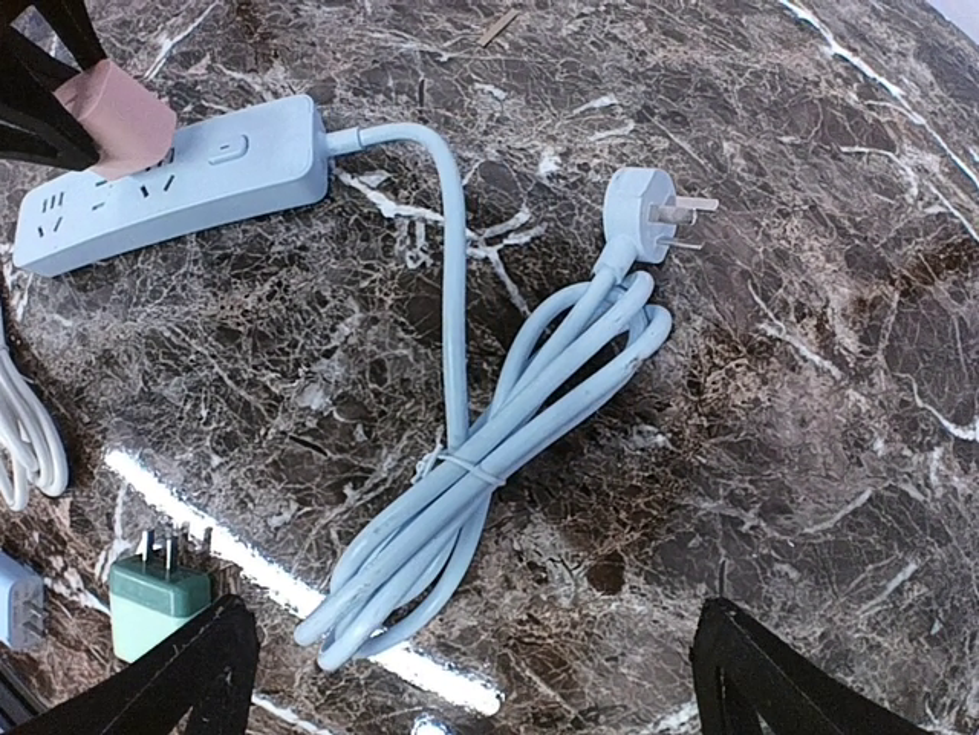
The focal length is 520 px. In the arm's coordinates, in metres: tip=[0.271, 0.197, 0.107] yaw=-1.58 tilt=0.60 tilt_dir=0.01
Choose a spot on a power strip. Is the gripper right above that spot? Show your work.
Power strip: pixel (253, 161)
Where the gripper would land: (482, 546)
Offset right in the picture ≈ -0.090 m
Offset up in the picture ≈ 0.148 m
Picture right, in the arm's axes = (cos(yaw), sin(yaw)) = (cos(-1.58), sin(-1.58)) = (-0.009, -1.000)
Picture up, in the arm's axes = (-sin(yaw), cos(yaw)) = (1.000, -0.009)
Move = offset right × picture right + offset up × picture up = -0.090 × (-0.009, -1.000) + 0.148 × (1.000, -0.009) = (0.149, 0.089) m
Target = tip + move = (0.271, 0.197) + (0.149, 0.089) = (0.420, 0.286) m
Length of the move = √(0.149² + 0.089²) = 0.174 m
Lined up (within 0.02 m)? 0.174 ≥ 0.02, so no
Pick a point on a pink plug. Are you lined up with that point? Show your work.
Pink plug: pixel (130, 123)
Where the gripper would land: (482, 546)
Offset right in the picture ≈ -0.127 m
Offset up in the picture ≈ 0.150 m
Picture right, in the arm's axes = (cos(yaw), sin(yaw)) = (cos(-1.58), sin(-1.58)) = (-0.009, -1.000)
Picture up, in the arm's axes = (-sin(yaw), cos(yaw)) = (1.000, -0.009)
Move = offset right × picture right + offset up × picture up = -0.127 × (-0.009, -1.000) + 0.150 × (1.000, -0.009) = (0.151, 0.126) m
Target = tip + move = (0.271, 0.197) + (0.151, 0.126) = (0.422, 0.323) m
Length of the move = √(0.151² + 0.126²) = 0.197 m
Lined up (within 0.02 m)? 0.197 ≥ 0.02, so no
